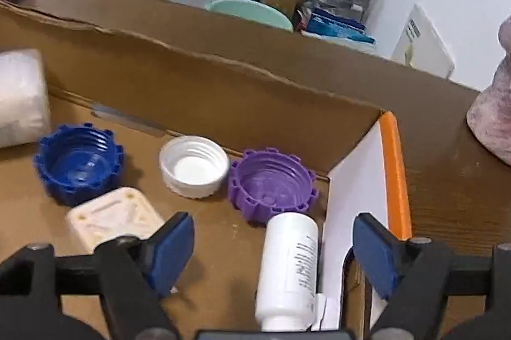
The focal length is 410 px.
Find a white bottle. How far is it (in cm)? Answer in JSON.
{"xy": [288, 271], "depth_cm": 18.8}
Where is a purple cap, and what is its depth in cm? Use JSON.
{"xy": [272, 184], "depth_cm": 24.0}
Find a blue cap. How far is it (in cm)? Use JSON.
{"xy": [79, 163], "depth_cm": 22.2}
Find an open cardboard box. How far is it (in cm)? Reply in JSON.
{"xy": [177, 70], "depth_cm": 24.2}
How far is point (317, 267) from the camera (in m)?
0.219
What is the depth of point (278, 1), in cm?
209.7
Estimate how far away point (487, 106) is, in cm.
37.5
